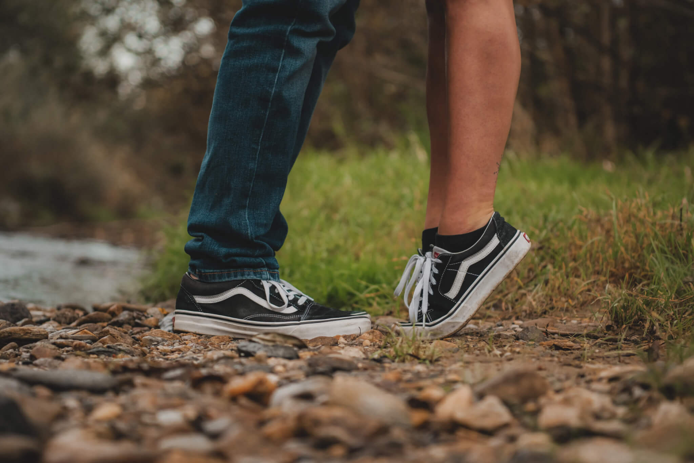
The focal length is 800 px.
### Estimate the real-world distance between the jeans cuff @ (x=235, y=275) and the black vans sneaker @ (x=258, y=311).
0.07 m.

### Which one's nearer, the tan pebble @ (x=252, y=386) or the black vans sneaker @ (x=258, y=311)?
The tan pebble.

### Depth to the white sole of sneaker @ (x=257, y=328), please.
1.22 m.

